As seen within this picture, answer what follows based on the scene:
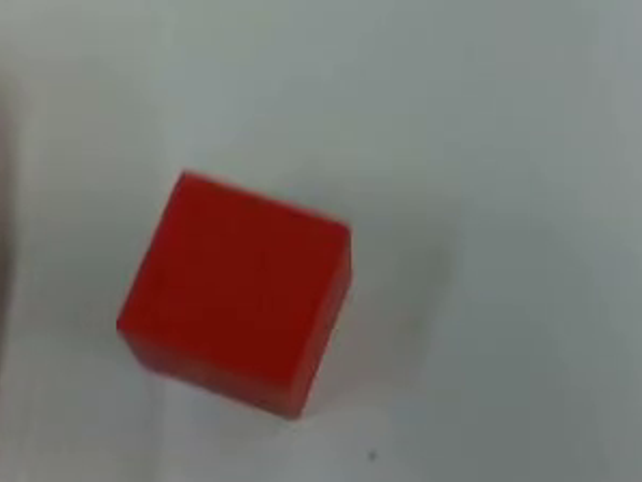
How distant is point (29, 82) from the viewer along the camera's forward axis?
16.52 inches

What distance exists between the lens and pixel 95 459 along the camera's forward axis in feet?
1.24

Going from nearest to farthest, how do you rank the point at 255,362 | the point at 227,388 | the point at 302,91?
the point at 255,362 → the point at 227,388 → the point at 302,91

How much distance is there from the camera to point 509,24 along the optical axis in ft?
1.39

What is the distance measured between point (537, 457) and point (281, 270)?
0.312 ft

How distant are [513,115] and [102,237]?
13.4 cm

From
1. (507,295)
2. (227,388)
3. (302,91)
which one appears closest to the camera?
(227,388)

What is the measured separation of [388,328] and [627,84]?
0.361ft

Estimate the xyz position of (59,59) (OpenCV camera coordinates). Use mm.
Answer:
(-84, -59, 422)

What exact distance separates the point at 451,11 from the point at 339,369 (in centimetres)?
12.5

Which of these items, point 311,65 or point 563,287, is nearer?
point 563,287

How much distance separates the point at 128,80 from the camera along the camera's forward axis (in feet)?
1.38

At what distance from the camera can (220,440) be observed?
1.239 feet

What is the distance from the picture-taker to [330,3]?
16.86 inches

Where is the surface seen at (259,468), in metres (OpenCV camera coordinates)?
(-0.018, 0.065, 0.375)

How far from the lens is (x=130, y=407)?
0.38m

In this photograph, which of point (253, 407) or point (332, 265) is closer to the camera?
point (332, 265)

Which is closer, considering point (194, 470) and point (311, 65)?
point (194, 470)

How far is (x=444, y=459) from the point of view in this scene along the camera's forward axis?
1.230 ft

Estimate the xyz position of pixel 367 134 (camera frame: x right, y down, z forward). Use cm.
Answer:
(1.4, -3.3, 41.1)

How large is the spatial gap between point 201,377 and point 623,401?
12.2 centimetres

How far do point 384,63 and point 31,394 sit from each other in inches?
5.95

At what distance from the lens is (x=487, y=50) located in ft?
1.38
